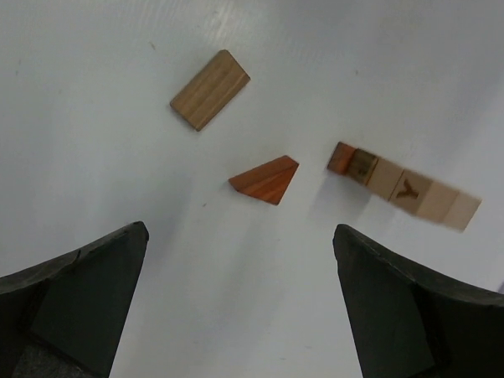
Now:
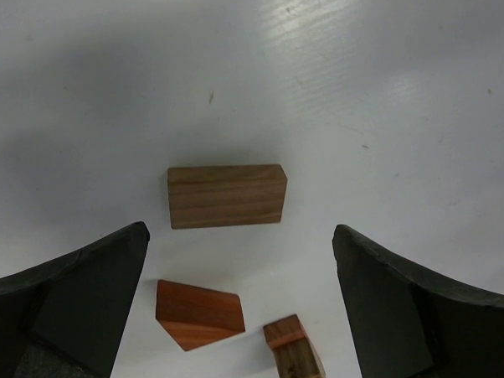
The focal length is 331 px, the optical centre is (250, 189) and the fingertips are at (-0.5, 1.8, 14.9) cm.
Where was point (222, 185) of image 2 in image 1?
[199, 82]
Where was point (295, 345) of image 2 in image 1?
[354, 158]
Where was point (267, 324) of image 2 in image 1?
[328, 163]
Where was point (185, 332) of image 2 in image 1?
[262, 189]
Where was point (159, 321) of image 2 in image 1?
[240, 191]
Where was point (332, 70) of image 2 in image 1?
out of view
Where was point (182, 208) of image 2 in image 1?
[192, 113]
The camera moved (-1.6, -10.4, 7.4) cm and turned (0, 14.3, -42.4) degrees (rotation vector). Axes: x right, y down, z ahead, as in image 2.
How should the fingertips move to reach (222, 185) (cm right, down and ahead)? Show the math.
Same point in image 1: (199, 82)
Lens distortion: small
Corrected for the turn = (199, 82) rotated by (0, -14.3, 42.4) degrees = (209, 41)
Shift in y = 41 − 185 = -144 px
Pixels from centre = 41 − 189 = -148 px
Depth = (focal length × move down − pixels from centre × move ahead) / shift = (331 × (-10.4) − (-148) × 7.4) / (-144) = (-3442.4 − (-1095.2)) / (-144) = -2347.2 / (-144) = 16.3 cm
Right of the camera = (x − centre x) × depth / focal length = (222 − 250) × 16.3 / 331 = -1.4 cm
Down from the camera = (y − centre y) × depth / focal length = (185 − 189) × 16.3 / 331 = -0.2 cm
From the fingertips = (right, down, depth) − fingertips = (-1.4, -0.2, 16.3) − (-0.5, 1.8, 14.9) = (-0.9, -2.0, 1.4) cm
Would closing now pinch that exact spot? no
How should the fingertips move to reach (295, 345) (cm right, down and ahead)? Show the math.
Same point in image 1: (354, 158)
Lens distortion: small
Corrected for the turn = (354, 158) rotated by (0, -14.3, 42.4) degrees = (269, 206)
Shift in y = 206 − 345 = -139 px
Pixels from centre = 206 − 189 = 17 px
Depth = (focal length × move down − pixels from centre × move ahead) / shift = (331 × (-10.4) − 17 × 7.4) / (-139) = (-3442.4 − 125.8) / (-139) = -3568.2 / (-139) = 25.7 cm
Right of the camera ≈ 3.6 cm
Down from the camera ≈ 12.3 cm
From the fingertips = (right, down, depth) − fingertips = (3.6, 12.3, 25.7) − (-0.5, 1.8, 14.9) = (4.1, 10.5, 10.8) cm
Would closing now pinch that exact spot? no
